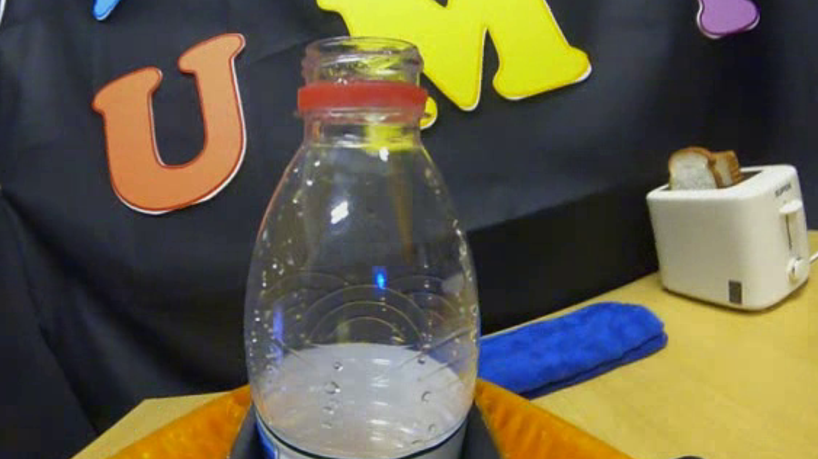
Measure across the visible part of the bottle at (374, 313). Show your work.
Physical size ≈ 5.4 cm
Edges: (246, 313), (478, 313)
Apparent size = 478 − 246 = 232 px
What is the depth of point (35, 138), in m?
0.70
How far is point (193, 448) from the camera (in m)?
0.10
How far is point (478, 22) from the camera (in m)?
0.60
